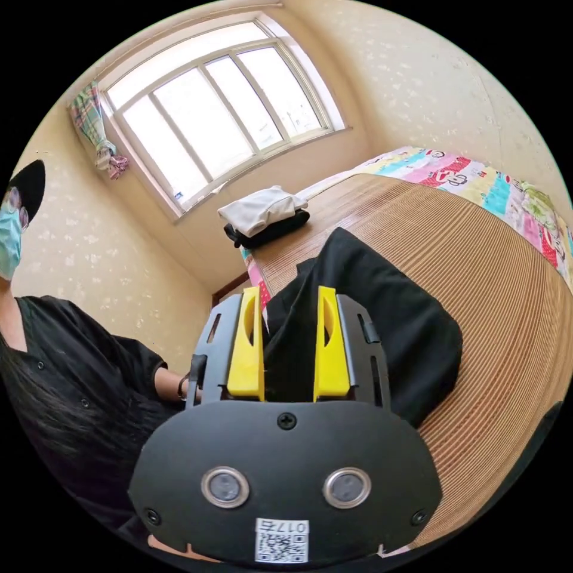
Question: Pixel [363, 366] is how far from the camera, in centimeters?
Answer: 6.5 cm.

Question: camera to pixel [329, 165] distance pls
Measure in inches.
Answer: 41.9 in.

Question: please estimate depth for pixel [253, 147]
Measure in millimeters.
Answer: 942 mm.

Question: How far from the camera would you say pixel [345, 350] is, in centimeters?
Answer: 7.3 cm.

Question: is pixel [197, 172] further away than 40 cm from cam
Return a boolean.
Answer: True

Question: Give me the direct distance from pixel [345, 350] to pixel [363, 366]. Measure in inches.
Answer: 0.5 in.

